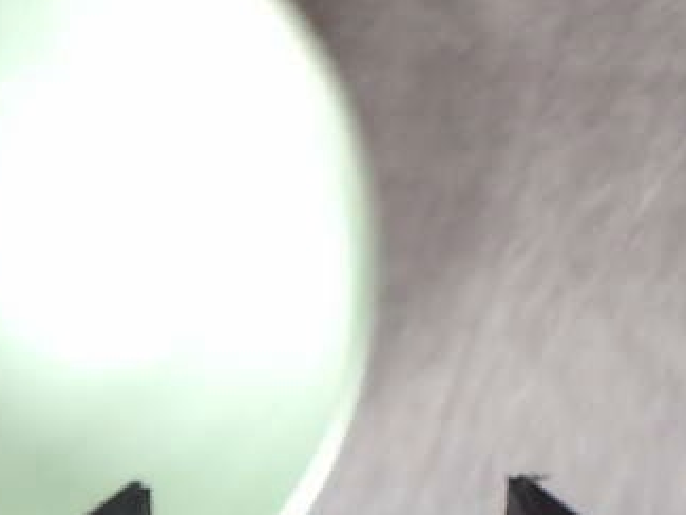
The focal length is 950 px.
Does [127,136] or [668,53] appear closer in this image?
[668,53]

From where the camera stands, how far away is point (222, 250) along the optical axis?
0.21 meters

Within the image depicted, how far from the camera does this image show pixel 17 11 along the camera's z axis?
0.20 meters

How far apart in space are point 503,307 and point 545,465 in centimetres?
3.5

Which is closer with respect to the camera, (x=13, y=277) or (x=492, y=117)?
(x=492, y=117)

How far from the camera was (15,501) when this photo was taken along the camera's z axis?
219 millimetres

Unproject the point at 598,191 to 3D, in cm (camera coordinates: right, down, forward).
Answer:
(5.3, -1.4, 19.9)

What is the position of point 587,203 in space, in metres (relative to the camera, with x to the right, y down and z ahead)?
(0.051, -0.011, 0.199)

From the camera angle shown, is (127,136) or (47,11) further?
(127,136)

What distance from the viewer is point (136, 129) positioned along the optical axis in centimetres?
21.6

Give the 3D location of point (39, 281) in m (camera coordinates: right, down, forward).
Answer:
(-0.071, 0.006, 0.222)

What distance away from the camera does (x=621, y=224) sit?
19.8 cm

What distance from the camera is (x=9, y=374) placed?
0.22 meters

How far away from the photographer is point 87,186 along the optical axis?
219mm

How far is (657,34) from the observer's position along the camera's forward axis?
0.644 ft

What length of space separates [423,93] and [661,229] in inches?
2.23

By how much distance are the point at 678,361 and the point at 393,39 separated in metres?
0.09

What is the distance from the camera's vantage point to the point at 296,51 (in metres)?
0.15

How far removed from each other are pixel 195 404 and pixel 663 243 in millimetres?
106

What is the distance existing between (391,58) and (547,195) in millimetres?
44

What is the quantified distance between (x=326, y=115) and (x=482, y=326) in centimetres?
7.2
